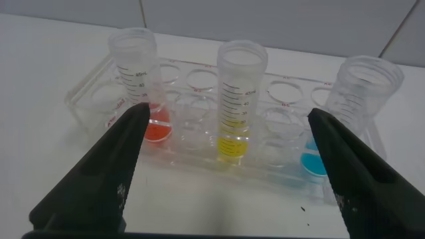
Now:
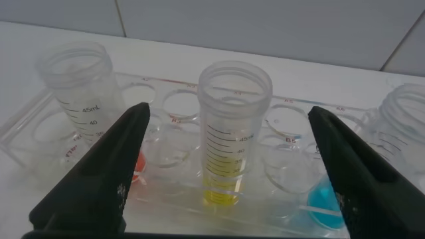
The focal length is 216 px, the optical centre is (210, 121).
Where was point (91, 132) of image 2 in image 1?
[138, 93]
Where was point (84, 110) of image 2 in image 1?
[136, 75]
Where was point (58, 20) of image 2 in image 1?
[88, 16]
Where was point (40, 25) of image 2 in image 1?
[73, 21]
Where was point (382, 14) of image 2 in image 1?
[375, 10]
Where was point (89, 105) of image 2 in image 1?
[140, 72]
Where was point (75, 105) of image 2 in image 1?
[131, 71]
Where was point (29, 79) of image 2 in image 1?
[67, 67]
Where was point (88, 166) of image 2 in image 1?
on the gripper
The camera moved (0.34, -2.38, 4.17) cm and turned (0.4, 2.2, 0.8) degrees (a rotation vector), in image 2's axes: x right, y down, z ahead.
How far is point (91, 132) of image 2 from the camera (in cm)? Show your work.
Match in image 1: (138, 93)
Lens distortion: small
With the camera's turn undone = (138, 93) rotated by (-0.4, -2.2, -0.8) degrees = (128, 95)
Parallax in x = 128 - 91 = 37 px
Pixels from centre = 128 - 210 = -82 px
Depth = (focal length · move right - pixels from centre · move ahead) / parallax = (216 · 0.34 - (-82) · 4.17) / 37 = (73.44 - (-341.94)) / 37 = 415.38 / 37 = 11.2 cm
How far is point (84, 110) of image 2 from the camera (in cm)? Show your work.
Match in image 1: (136, 75)
Lens distortion: small
With the camera's turn undone = (136, 75) rotated by (-0.4, -2.2, -0.8) degrees = (126, 77)
Parallax in x = 126 - 84 = 42 px
Pixels from centre = 126 - 210 = -84 px
Depth = (focal length · move right - pixels from centre · move ahead) / parallax = (216 · 0.34 - (-84) · 4.17) / 42 = (73.44 - (-350.28)) / 42 = 423.72 / 42 = 10.1 cm
